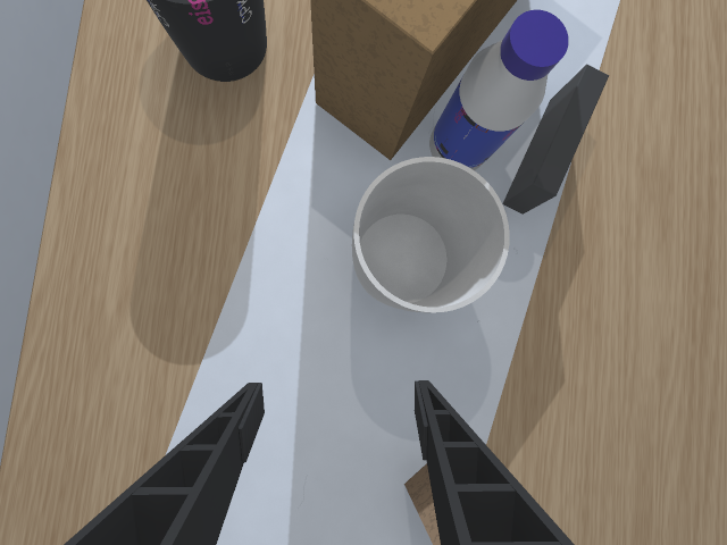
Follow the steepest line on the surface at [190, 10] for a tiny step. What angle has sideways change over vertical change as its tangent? around 1°
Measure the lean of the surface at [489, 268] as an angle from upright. around 2°
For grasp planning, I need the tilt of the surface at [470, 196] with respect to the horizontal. around 88°
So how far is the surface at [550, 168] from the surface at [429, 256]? around 103mm
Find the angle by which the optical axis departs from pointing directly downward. around 8°
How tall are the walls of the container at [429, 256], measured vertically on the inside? around 101mm
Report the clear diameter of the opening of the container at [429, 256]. around 80mm
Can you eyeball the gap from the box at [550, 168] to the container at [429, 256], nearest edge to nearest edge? around 50mm
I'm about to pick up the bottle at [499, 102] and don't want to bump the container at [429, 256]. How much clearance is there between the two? around 36mm
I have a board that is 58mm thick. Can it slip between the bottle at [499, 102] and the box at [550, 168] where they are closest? no
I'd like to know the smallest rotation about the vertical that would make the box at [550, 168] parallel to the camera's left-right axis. around 64°
